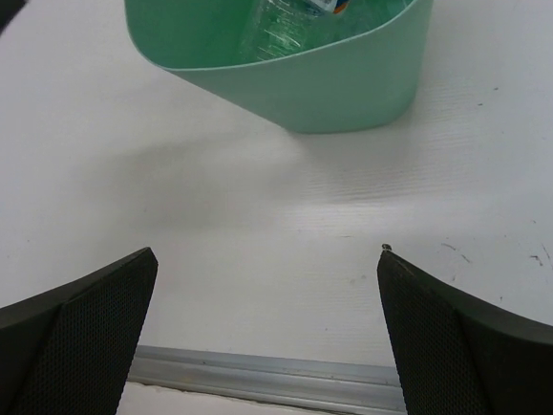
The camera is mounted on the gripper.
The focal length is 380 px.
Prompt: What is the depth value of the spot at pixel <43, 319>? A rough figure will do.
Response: Approximately 8 centimeters

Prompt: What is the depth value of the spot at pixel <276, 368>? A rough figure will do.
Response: Approximately 49 centimeters

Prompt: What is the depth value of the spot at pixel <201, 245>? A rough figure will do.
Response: Approximately 53 centimeters

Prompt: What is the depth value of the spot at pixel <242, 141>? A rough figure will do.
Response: Approximately 51 centimeters

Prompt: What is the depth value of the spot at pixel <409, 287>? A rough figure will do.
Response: Approximately 11 centimeters

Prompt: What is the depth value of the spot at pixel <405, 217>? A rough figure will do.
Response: Approximately 43 centimeters

